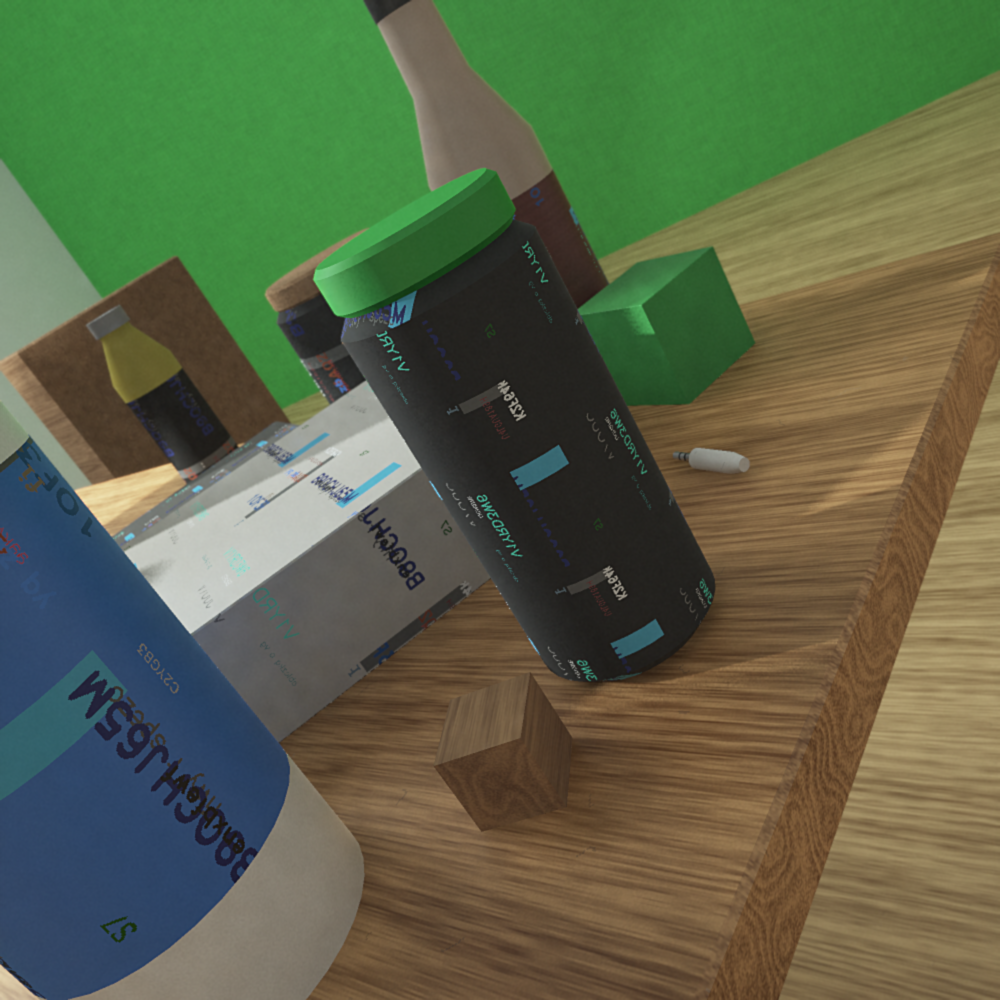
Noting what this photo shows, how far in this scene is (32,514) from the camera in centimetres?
21.9

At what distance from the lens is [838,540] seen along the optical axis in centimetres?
30.2

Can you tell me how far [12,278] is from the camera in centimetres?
405.6

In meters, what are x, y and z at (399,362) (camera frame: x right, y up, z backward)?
(-0.027, 0.036, -0.250)

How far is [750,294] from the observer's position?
2.653 metres

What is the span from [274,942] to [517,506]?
131 mm

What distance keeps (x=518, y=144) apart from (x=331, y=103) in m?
3.689

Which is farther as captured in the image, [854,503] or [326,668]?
[326,668]

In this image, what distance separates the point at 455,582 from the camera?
1.290 ft

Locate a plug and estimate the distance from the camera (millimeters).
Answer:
(714, 460), 373 millimeters

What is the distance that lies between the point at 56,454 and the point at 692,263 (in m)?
4.014

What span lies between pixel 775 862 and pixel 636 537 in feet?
0.309

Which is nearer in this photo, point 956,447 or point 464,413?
point 464,413

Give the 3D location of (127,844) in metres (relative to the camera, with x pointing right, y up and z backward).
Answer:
(-0.088, -0.081, -0.223)

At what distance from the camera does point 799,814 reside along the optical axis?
9.20 inches

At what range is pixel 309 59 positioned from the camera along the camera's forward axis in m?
3.726

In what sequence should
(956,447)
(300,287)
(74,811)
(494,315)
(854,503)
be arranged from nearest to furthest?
(74,811) → (494,315) → (854,503) → (956,447) → (300,287)

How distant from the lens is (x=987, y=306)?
0.395 meters

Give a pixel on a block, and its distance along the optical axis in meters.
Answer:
(668,327), 0.437 meters
